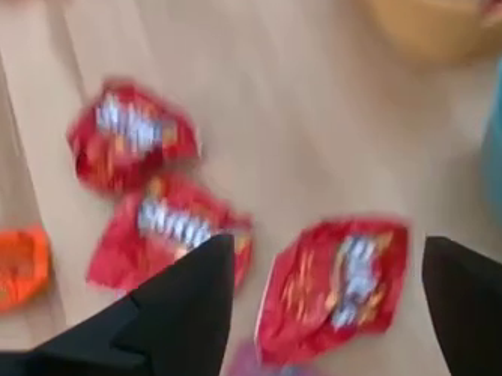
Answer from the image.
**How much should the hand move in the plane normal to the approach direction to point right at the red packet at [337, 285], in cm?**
Move the gripper 1.4 centimetres right and 7.7 centimetres down.

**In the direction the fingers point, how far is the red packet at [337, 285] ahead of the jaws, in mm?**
About 99 millimetres, forward only.

